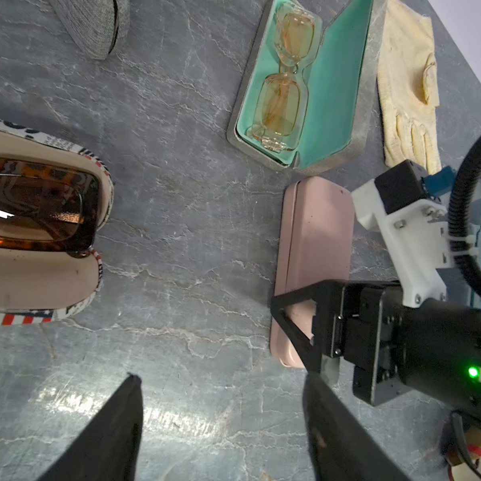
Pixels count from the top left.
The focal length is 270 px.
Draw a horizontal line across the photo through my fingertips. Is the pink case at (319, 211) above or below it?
Above.
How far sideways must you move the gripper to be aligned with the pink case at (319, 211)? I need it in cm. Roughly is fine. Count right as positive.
+9
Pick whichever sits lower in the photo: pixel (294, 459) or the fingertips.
Pixel (294, 459).
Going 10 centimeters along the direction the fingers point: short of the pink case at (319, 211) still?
Yes.
